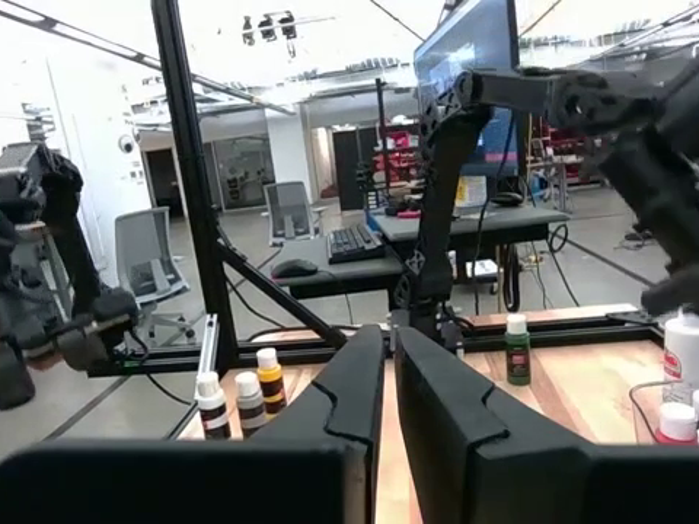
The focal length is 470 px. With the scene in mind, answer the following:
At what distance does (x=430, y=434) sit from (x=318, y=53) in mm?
5401

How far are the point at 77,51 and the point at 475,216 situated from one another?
353.8 centimetres

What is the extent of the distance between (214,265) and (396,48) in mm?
4771

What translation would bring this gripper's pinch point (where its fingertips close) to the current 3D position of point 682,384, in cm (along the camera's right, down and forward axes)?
(34.5, 11.2, 39.5)

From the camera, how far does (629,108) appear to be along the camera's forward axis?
0.389 m

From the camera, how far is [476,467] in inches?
2.27

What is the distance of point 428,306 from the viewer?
2.662 ft

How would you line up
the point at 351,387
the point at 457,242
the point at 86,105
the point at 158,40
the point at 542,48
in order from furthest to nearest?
1. the point at 542,48
2. the point at 86,105
3. the point at 457,242
4. the point at 158,40
5. the point at 351,387

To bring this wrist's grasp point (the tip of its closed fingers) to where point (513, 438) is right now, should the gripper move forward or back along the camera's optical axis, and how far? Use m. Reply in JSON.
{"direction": "back", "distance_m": 0.050}

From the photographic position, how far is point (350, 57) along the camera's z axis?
500.4 cm

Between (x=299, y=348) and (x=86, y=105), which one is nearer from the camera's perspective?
(x=299, y=348)

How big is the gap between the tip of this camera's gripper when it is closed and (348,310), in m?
1.142

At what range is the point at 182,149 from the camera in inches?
31.06

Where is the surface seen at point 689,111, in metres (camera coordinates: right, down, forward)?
(0.250, -0.111, 0.349)

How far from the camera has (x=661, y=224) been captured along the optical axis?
38.3cm

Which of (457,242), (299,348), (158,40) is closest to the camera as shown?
(158,40)

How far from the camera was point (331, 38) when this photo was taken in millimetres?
4942

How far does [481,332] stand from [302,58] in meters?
4.772

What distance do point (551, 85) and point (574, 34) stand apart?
525.8 cm

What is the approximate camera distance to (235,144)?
515.3 centimetres

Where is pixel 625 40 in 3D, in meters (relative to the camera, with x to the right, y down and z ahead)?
(2.795, -2.249, 4.811)

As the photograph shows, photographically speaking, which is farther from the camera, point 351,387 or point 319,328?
point 319,328

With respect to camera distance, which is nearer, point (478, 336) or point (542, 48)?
point (478, 336)

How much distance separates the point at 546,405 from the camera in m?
0.637

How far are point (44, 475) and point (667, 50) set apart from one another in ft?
20.055

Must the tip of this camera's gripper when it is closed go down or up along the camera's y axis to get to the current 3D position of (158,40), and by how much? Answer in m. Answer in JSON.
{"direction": "up", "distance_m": 0.378}

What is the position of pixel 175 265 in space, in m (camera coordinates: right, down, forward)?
(-1.301, 0.027, 3.545)
